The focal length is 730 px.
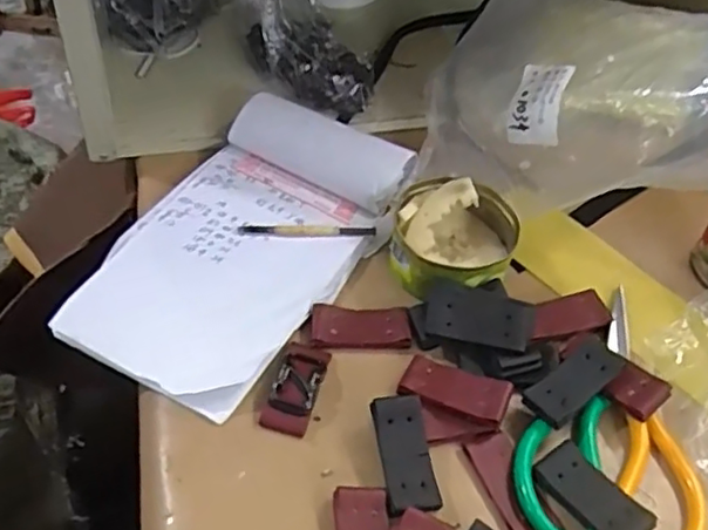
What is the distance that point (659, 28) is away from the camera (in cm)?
46.2

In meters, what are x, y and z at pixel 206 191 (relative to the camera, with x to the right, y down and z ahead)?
(-0.103, -0.051, 0.513)

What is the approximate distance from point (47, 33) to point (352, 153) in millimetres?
1201

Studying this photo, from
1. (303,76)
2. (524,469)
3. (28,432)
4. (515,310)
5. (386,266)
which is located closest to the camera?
(524,469)

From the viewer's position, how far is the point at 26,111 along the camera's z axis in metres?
1.182

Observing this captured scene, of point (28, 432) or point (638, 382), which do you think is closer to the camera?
point (638, 382)

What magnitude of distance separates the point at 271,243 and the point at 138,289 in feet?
0.303

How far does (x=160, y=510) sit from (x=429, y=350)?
183 mm

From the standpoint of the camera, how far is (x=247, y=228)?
499 mm

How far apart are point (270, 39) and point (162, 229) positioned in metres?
0.197

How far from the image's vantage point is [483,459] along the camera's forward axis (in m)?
0.409

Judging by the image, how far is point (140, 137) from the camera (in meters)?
0.554

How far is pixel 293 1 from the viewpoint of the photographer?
57.8 centimetres

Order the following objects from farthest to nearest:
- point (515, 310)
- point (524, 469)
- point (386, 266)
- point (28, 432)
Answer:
point (28, 432) > point (386, 266) > point (515, 310) > point (524, 469)

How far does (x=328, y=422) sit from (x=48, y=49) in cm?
132.6

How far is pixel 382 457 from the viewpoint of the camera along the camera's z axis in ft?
1.292

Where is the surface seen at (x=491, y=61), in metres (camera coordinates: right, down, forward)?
(0.102, -0.151, 0.544)

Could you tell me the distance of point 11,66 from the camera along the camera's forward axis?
144.1 centimetres

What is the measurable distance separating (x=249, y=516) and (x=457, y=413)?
5.06 inches

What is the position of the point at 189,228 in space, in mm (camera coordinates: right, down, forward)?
(-110, -25, 490)

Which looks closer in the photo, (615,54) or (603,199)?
(615,54)

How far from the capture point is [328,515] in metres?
0.384
